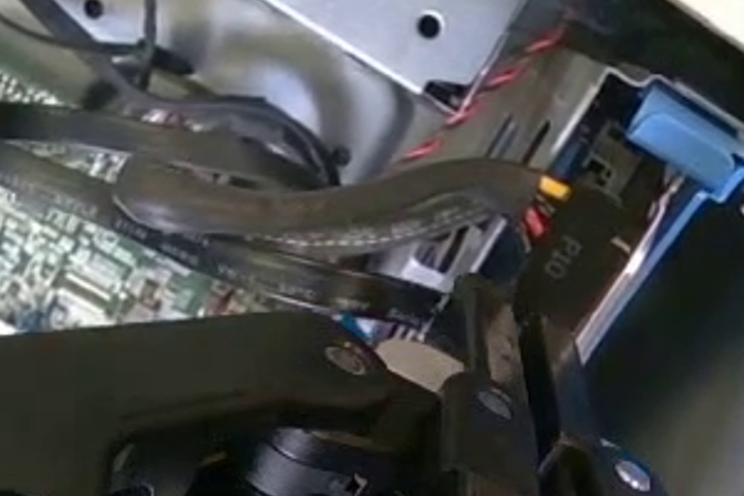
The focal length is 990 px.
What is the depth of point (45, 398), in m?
0.084
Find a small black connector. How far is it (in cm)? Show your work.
Pixel: (574, 239)
Edge pixels: (545, 316), (610, 196)
Size in the image = √((610 − 545)² + (316 − 196)²) = 136 px
Actual size ≈ 2.2 cm
Distance = focal length × actual size ÷ size in the image = 990 × 2.2 ÷ 136 = 16.0 cm
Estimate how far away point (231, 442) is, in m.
0.100
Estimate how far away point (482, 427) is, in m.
0.118
